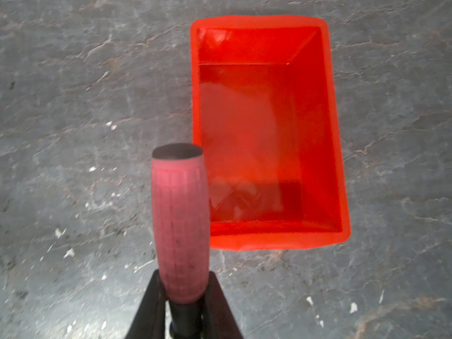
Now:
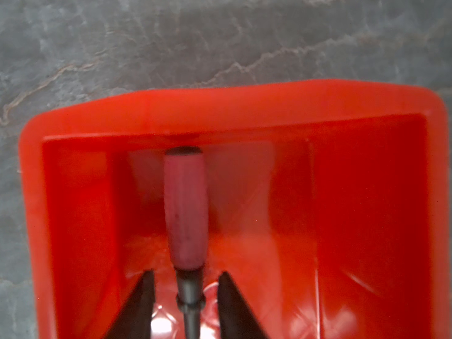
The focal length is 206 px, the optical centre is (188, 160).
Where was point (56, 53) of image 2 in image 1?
[173, 18]
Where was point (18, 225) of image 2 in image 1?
[148, 92]
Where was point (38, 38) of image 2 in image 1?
[165, 12]
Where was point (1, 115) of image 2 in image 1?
[145, 43]
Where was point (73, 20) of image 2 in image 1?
[181, 6]
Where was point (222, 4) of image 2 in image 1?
[248, 2]
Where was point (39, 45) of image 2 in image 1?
[165, 15]
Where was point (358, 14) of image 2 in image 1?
[312, 9]
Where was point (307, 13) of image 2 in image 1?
[287, 7]
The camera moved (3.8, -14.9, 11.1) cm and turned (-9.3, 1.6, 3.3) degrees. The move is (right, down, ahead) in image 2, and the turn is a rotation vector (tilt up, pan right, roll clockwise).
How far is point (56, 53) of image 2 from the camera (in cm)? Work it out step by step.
Same point in image 1: (173, 18)
Lens distortion: small, but non-square pixels can throw off triangulation
Depth ≈ 11.8 cm
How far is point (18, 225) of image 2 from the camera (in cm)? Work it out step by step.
Same point in image 1: (148, 92)
Lens distortion: small
Without the rotation = (148, 92) rotated by (9.3, -1.6, -3.3) degrees = (134, 55)
Parallax in y = 55 − 225 = -170 px
Pixels from centre = 55 − 160 = -105 px
Depth = (focal length × move down − pixels from centre × move ahead) ÷ parallax = (206 × (-14.9) − (-105) × 11.1) ÷ (-170) = (-3069.4 − (-1165.5)) ÷ (-170) = -1903.9 ÷ (-170) = 11.2 cm
